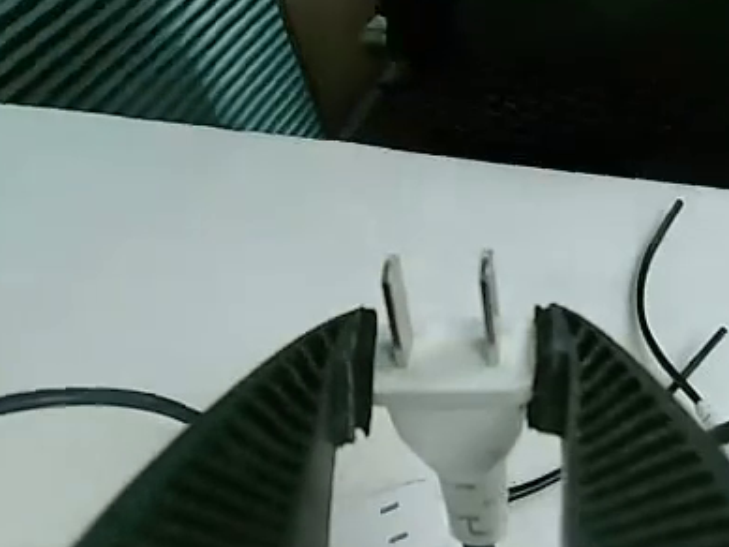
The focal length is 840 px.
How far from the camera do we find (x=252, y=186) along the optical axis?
478 millimetres

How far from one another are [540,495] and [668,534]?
9.61 inches

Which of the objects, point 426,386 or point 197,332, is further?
point 197,332

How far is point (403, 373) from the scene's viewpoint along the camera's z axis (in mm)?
126

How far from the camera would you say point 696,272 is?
0.369 m

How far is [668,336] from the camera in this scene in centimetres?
35.0

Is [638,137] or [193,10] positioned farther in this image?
[193,10]

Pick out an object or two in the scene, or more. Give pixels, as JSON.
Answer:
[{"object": "white two-prong plug", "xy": [456, 398]}]

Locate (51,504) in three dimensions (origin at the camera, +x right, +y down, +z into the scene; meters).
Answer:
(-0.123, 0.092, 0.366)

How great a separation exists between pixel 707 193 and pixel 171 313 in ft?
0.877

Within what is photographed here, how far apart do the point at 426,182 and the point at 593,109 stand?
26.8 centimetres

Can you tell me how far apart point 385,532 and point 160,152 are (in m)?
0.298

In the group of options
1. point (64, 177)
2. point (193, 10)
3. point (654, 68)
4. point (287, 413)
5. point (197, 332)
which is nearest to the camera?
point (287, 413)

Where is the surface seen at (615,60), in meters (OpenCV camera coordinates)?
(0.186, -0.158, 0.603)

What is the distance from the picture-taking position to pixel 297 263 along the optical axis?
42.9 centimetres

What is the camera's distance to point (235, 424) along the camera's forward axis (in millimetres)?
105

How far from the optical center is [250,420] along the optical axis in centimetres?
10.6

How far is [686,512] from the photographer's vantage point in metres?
0.085
